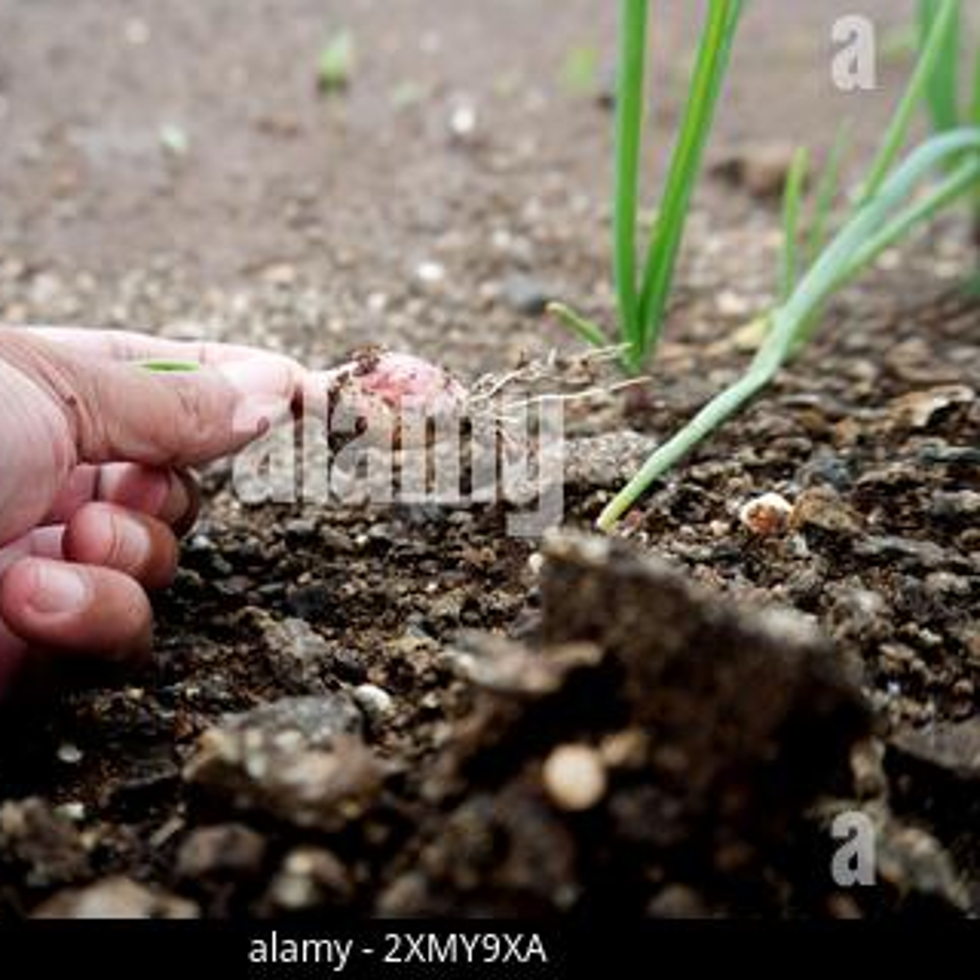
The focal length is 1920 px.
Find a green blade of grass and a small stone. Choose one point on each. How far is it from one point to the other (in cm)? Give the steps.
Green blade of grass: pixel (791, 222), depth ≈ 61.8 cm
Small stone: pixel (292, 764), depth ≈ 43.4 cm
Difference across the image ≈ 21.1 cm
Depth difference = 61.8 - 43.4 = 18.4 cm
Total distance = sqrt(difference across the image^2 + depth difference^2) = sqrt(21.1^2 + 18.4^2) = 28.0 cm
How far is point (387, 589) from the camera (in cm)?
56.1
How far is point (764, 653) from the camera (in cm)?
39.9
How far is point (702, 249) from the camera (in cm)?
84.5
